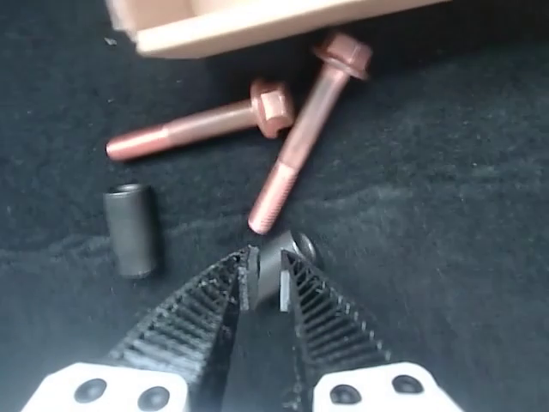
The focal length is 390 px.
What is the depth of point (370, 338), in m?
0.09
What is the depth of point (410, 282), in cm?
15.3
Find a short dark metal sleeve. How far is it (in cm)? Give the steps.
Position in the image: (130, 229)
Edge pixels: (127, 183), (143, 277)
Size in the image = sqrt((143 - 127)^2 + (277 - 183)^2) = 95 px
Real size ≈ 3.9 cm
Depth = focal length * real size / size in the image = 390 * 3.9 / 95 = 16.0 cm
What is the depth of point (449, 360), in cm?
15.9
